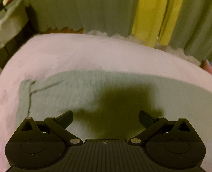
Input: How do the spot at (x=90, y=131) and the spot at (x=159, y=70) compare, which is closer to the camera?
Output: spot at (x=90, y=131)
Input: camera to the spot at (x=162, y=16) distance pls
(in centimeters) Number only.
Output: 51.5
Input: Guess how far the spot at (x=128, y=119) is from the lens. (in centimeters) Number only.
Output: 15.1
Input: Can you tell how far the spot at (x=126, y=126) is from the camera in centimeters? Number only.
Output: 14.5
Input: The spot at (x=92, y=46): more than 70 cm from the lens or not? Yes or no?
Output: no
Input: please estimate depth for the spot at (x=149, y=127)
(in centimeters) Number only.
Output: 7.6
